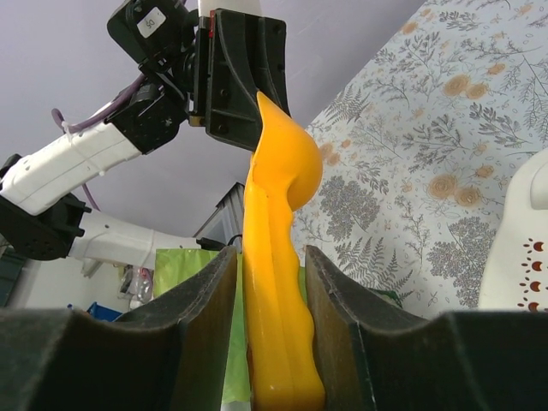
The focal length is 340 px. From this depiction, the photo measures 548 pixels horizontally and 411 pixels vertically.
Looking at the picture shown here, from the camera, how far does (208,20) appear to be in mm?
266

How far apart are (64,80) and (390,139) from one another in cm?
62.9

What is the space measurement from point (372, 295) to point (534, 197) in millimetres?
257

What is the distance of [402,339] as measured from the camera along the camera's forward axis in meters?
0.04

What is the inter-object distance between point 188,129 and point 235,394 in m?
0.65

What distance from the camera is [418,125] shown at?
551 mm

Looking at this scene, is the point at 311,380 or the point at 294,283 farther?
the point at 294,283

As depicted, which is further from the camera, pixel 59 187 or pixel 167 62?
pixel 59 187

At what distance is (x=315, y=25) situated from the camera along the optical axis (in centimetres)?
70.2

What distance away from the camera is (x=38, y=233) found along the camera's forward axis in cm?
44.2

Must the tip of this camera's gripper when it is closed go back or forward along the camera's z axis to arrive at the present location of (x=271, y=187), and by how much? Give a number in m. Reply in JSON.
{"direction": "forward", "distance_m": 0.024}

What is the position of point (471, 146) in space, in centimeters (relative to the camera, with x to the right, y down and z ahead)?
(27.5, -8.7, 46.6)

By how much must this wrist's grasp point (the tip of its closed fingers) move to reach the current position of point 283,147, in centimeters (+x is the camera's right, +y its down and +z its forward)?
(0.7, -5.3, 3.6)

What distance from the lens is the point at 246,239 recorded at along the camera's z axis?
0.15 metres

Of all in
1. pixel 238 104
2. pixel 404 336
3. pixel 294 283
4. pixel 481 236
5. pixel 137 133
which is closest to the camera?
pixel 404 336

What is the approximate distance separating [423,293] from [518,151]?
213 millimetres

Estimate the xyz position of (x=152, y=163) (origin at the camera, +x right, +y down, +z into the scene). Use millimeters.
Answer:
(-292, -109, 808)

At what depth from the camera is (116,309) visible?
8.562 feet

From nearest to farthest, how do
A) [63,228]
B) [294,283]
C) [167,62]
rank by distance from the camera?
1. [294,283]
2. [167,62]
3. [63,228]

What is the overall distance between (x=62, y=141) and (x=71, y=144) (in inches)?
0.66

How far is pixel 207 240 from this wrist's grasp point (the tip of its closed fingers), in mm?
485

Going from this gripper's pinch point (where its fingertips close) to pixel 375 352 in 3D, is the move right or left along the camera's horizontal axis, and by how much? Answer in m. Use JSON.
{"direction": "right", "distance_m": 0.017}

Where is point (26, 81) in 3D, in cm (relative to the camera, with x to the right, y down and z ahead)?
(-47.1, -24.3, 63.4)

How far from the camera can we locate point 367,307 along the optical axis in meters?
0.08

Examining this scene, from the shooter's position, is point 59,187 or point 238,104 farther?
point 59,187

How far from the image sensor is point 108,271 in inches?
111.44

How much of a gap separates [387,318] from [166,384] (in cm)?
4.5
